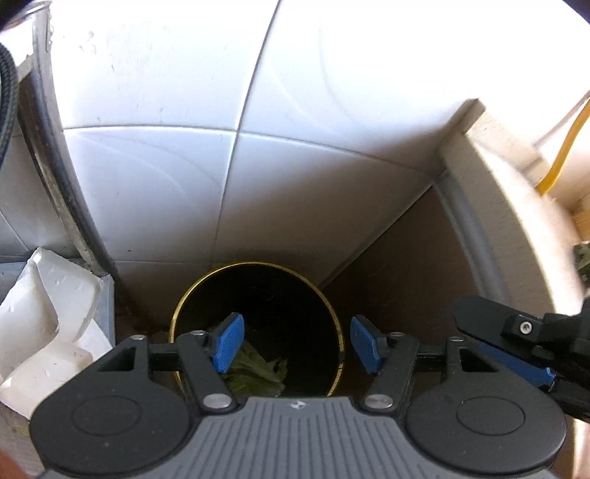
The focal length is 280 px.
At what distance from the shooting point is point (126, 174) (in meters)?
0.22

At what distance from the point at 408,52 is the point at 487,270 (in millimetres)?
210

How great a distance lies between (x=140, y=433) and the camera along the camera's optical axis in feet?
0.14

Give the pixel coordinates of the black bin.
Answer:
(257, 290)

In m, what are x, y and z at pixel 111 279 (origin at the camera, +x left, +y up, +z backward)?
(0.261, -0.035, -0.325)

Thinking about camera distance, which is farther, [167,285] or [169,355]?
[167,285]

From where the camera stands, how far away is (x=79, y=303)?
25.9 cm

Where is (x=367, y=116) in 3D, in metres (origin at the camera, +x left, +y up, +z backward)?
(-0.062, 0.121, -0.213)

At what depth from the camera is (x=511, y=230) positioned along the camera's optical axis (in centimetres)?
17.9

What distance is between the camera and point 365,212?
334 mm

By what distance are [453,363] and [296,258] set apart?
1.142 ft

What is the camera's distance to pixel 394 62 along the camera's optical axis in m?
0.17

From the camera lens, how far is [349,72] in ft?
0.57

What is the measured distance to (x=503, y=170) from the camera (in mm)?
214

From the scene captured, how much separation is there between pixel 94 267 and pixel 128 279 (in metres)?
0.09

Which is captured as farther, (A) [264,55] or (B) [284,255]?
(B) [284,255]

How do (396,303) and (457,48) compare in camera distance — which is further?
(396,303)

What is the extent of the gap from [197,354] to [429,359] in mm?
82
